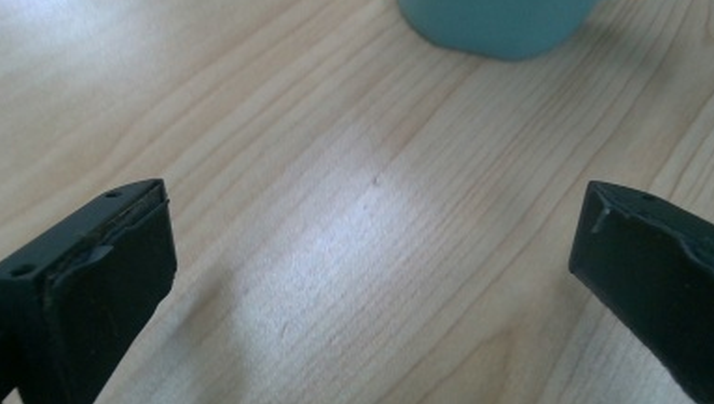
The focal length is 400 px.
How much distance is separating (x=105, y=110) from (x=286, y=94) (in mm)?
62

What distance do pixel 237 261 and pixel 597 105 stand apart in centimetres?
12.9

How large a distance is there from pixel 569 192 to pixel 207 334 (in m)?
0.112

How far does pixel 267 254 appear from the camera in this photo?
0.372ft

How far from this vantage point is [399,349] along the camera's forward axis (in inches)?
4.07

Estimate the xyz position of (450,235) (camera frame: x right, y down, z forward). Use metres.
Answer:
(0.027, 0.010, 0.117)

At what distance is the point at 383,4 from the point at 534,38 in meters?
0.059

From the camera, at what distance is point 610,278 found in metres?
0.077

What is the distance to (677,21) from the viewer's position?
15.7 centimetres

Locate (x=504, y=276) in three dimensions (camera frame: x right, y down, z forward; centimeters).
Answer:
(4.0, 2.1, 11.2)

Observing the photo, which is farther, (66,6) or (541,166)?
(66,6)

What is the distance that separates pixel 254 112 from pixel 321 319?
2.85 inches

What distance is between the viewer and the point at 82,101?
136mm

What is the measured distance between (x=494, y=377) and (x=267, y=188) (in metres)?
0.081

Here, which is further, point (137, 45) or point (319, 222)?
point (137, 45)

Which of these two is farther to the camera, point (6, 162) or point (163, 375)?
point (6, 162)

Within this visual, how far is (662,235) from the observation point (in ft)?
0.217

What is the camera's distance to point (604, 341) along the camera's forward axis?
0.105 metres

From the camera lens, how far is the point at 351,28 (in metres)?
0.154

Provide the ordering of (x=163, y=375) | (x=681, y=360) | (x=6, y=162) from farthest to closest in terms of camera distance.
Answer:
(x=6, y=162), (x=163, y=375), (x=681, y=360)

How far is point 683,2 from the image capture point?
162mm

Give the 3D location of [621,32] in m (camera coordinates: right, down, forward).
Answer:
(0.100, -0.064, 0.154)

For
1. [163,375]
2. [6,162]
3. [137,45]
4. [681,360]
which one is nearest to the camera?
[681,360]
